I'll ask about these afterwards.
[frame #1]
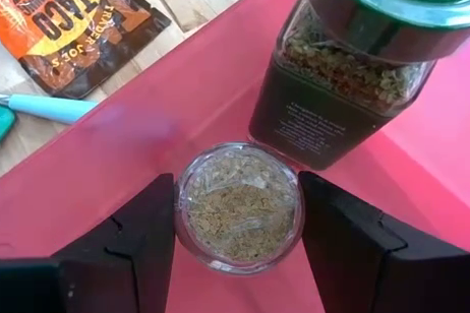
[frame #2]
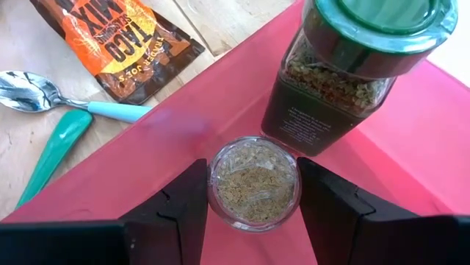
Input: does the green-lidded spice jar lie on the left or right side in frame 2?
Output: Right.
